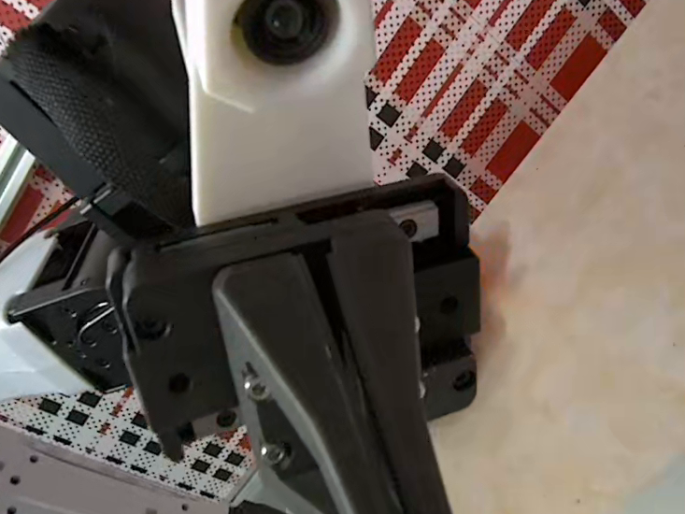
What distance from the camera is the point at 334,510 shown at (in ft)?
0.471

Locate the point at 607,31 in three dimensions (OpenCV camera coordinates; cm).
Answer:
(30.1, -23.7, 68.9)

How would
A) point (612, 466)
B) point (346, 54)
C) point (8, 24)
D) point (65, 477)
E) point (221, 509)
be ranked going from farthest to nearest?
point (8, 24) → point (221, 509) → point (65, 477) → point (612, 466) → point (346, 54)

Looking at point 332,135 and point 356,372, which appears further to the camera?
point 332,135

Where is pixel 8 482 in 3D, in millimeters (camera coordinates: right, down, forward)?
(-213, 136, 423)

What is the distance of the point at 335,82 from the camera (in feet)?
0.452

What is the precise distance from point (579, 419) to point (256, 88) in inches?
15.89

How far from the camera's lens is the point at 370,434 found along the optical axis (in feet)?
0.423

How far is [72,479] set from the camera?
1.458ft

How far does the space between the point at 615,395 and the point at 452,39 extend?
15.62 inches

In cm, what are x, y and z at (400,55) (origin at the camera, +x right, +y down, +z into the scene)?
(6.5, -20.0, 67.3)

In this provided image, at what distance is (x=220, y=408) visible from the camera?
188 millimetres

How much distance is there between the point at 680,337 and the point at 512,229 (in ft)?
0.789

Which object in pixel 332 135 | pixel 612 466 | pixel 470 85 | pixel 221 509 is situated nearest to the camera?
pixel 332 135

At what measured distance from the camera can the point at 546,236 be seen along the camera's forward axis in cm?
58.5

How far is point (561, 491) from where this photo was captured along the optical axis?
1.442 feet

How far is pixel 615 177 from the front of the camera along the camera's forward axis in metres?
0.543

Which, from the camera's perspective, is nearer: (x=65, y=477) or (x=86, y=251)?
(x=86, y=251)

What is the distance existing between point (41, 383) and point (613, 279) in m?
0.403

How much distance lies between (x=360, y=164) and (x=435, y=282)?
0.046 meters

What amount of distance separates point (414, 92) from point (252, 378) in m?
0.579

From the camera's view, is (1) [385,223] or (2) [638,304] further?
(2) [638,304]

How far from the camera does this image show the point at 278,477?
6.38 inches
